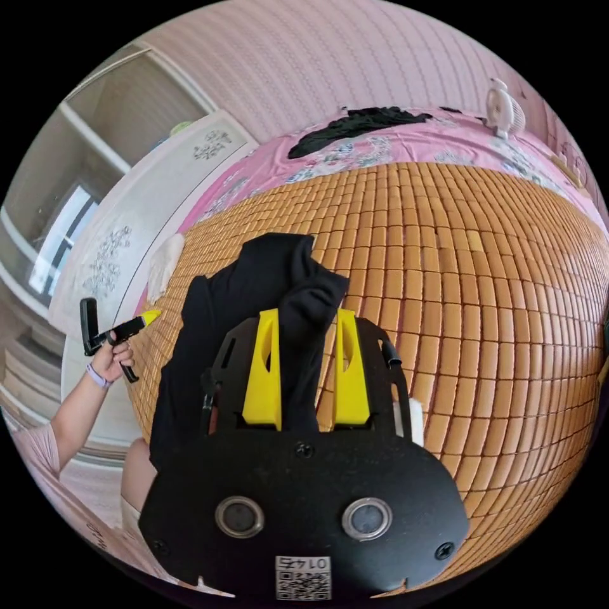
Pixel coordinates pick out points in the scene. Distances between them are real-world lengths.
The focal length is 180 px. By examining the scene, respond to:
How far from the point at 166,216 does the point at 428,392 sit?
1379 mm

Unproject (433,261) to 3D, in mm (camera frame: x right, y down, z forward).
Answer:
(175, -67, 202)

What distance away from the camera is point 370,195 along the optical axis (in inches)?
12.11

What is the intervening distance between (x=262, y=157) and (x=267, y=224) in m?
0.871

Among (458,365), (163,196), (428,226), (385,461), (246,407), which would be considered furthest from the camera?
(163,196)

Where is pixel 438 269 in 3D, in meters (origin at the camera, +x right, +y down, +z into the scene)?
(0.176, -0.054, 0.195)

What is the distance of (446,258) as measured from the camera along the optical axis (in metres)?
0.193

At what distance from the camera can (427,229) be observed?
8.73 inches

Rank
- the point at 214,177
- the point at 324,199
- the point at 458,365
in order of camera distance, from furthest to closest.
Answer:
the point at 214,177 → the point at 324,199 → the point at 458,365

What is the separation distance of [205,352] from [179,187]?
1.207m

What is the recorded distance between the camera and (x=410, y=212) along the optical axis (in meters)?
0.248

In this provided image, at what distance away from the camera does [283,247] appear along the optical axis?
0.312 meters

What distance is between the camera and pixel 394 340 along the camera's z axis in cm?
19.1

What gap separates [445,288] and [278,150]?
3.755 feet

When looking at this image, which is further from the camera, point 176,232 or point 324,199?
point 176,232

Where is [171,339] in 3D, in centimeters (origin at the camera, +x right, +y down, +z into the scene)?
(-37.5, 8.3, 41.2)

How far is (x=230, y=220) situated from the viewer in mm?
557

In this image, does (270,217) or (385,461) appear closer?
(385,461)

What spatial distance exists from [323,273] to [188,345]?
0.306 meters

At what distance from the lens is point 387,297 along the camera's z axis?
215 mm

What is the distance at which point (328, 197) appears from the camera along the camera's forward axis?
36.7cm

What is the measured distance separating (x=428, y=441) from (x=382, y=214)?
13.36 inches

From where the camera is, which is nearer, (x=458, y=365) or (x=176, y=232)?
(x=458, y=365)
